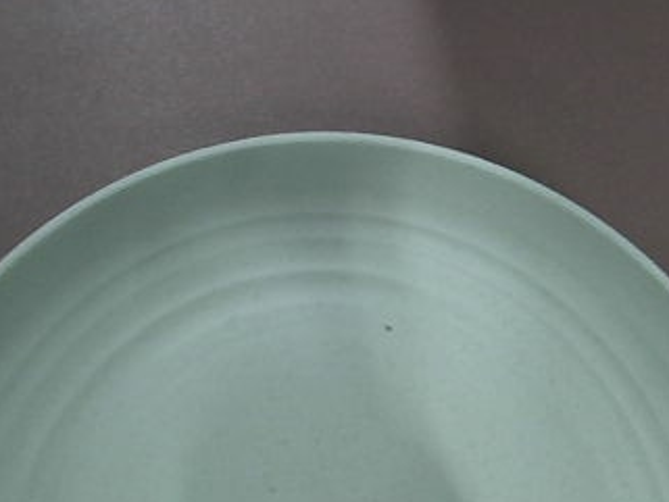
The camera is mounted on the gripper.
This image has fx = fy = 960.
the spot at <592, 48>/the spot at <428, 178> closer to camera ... The spot at <428, 178>
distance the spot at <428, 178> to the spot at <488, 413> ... 6 cm
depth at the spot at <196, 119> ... 27 cm
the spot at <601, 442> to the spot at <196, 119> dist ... 14 cm
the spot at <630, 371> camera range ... 26 cm
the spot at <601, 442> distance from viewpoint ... 26 cm
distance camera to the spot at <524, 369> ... 26 cm
